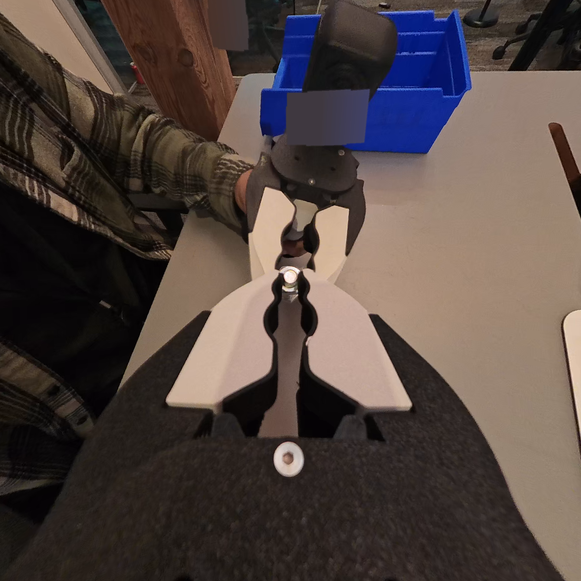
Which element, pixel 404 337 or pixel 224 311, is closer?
pixel 224 311

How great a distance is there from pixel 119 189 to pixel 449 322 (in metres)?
0.467

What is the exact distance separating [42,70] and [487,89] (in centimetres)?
69.0

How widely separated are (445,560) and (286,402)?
0.858 ft

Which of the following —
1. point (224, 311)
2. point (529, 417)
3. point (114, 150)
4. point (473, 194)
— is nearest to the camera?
point (224, 311)

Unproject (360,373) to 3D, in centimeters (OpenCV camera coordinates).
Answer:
(2.1, 2.4, 7.2)

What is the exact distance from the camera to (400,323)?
1.008ft

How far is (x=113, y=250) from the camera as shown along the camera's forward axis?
32.3cm

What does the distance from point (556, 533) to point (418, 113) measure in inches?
19.45

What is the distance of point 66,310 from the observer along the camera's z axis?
277mm

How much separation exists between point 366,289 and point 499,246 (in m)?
0.195

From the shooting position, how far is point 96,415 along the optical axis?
35.7 centimetres

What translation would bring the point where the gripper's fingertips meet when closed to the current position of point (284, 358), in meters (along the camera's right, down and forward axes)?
(-0.008, 0.093, 0.159)

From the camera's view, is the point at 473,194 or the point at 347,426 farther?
the point at 473,194

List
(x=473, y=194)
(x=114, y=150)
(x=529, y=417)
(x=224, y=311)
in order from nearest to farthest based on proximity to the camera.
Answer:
(x=224, y=311)
(x=529, y=417)
(x=114, y=150)
(x=473, y=194)

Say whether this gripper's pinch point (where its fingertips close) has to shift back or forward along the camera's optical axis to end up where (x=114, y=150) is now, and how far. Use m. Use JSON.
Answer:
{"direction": "forward", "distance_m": 0.172}

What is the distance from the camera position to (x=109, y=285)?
32.0cm

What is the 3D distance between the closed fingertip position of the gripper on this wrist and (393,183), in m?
0.345

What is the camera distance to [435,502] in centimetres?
4.4

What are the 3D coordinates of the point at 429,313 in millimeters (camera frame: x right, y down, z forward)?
(176, 29, 309)

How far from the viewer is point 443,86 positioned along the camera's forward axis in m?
0.389

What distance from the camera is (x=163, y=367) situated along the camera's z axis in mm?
72

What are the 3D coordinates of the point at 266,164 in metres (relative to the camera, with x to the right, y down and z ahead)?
(-0.019, -0.100, 0.194)

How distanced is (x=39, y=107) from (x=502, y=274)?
1.882ft

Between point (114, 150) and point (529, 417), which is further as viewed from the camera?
point (114, 150)

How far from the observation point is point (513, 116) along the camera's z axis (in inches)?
16.99

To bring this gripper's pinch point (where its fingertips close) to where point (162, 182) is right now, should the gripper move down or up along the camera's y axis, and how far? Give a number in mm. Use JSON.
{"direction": "up", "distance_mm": 141}
